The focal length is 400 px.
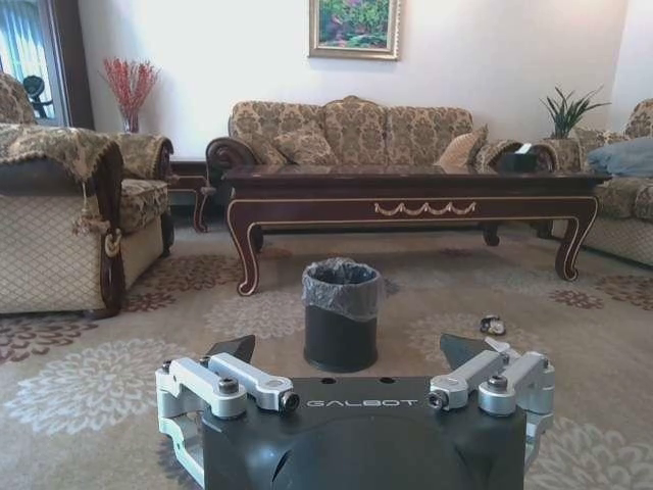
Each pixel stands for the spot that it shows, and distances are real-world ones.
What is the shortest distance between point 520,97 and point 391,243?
224.9 cm

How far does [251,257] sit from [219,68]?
2.355 meters

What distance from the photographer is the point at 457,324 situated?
1457mm

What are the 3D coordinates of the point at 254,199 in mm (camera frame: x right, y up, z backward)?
(-296, 205, -1609)

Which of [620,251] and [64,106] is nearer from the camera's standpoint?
[620,251]

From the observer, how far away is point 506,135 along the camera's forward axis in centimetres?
380.7

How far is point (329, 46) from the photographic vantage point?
341.6 centimetres

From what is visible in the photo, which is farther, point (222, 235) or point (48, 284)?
point (222, 235)

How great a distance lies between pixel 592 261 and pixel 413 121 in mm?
1775

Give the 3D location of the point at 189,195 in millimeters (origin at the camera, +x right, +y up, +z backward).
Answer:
(-1186, 471, -3414)

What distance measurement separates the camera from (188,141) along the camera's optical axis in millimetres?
3458

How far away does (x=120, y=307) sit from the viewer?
155.1 centimetres

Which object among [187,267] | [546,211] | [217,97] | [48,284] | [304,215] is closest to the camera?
[48,284]

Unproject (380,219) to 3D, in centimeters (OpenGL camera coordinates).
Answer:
(20.2, 12.2, -159.0)

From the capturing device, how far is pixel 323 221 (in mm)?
1619

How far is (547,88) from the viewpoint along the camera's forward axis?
12.307ft

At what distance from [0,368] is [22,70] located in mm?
2678

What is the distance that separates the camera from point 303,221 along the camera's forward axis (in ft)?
5.375

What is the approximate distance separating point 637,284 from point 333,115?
93.83 inches

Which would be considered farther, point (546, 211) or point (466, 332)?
point (546, 211)

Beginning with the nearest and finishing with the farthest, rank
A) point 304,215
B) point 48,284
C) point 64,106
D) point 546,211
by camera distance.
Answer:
point 48,284 → point 304,215 → point 546,211 → point 64,106

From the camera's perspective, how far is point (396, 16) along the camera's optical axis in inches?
134.65

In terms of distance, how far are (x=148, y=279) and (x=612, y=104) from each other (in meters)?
4.398
